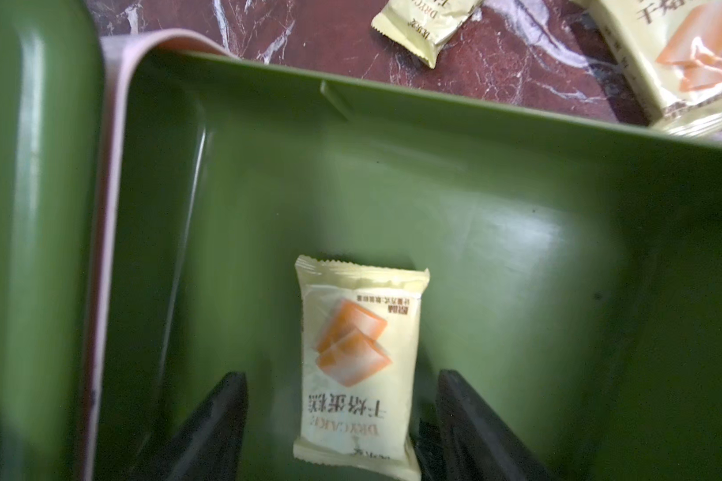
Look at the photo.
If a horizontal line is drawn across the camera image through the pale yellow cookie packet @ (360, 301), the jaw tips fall below it.
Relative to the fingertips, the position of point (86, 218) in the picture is higher.
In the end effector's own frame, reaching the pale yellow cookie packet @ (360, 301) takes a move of 0 inches to the right, 0 inches up and 1 inch forward.
